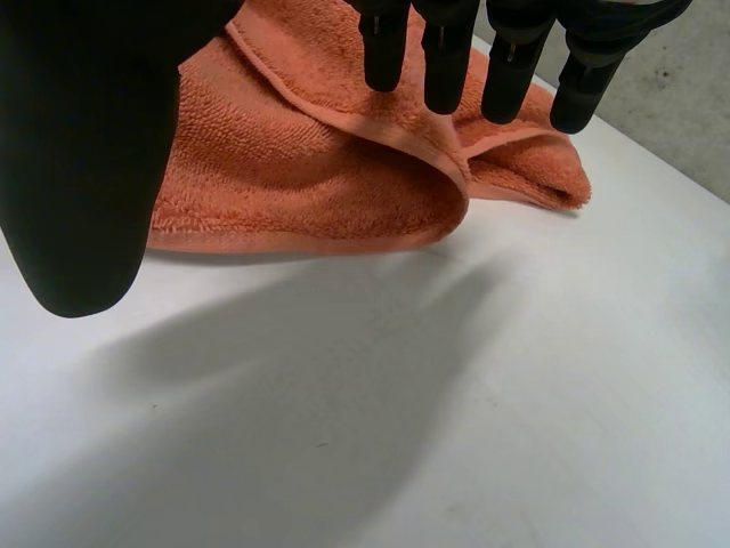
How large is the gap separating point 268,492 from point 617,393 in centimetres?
16.1

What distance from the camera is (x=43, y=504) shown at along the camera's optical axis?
99 millimetres

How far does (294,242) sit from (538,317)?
12.3 cm

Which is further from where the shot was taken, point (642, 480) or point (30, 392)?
point (642, 480)

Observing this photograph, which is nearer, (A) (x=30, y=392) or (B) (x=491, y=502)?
(A) (x=30, y=392)

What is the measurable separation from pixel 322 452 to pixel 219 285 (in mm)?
67

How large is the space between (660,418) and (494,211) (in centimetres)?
13.8

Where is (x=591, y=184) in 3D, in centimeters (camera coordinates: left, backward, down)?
(-19.6, -38.0, -7.3)

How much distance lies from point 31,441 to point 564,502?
157 mm

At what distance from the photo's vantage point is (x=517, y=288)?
22.6 cm

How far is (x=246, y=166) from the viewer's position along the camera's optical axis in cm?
16.7

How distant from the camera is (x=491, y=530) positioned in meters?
0.133

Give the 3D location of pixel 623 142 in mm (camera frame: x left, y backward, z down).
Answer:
(-321, -545, -157)

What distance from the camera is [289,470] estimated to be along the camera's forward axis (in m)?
0.123

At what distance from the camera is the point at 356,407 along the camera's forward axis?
5.70 inches

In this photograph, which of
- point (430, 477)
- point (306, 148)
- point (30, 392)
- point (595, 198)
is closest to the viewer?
point (30, 392)

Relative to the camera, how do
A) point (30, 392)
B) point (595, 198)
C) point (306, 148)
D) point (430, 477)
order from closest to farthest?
point (30, 392) → point (430, 477) → point (306, 148) → point (595, 198)

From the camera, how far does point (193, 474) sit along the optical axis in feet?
0.371

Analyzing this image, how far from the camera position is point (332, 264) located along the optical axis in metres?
0.188

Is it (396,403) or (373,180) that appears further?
(373,180)

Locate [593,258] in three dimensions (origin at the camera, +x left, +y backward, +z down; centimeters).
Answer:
(-14.6, -28.1, -0.7)

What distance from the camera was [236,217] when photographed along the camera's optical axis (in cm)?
16.8
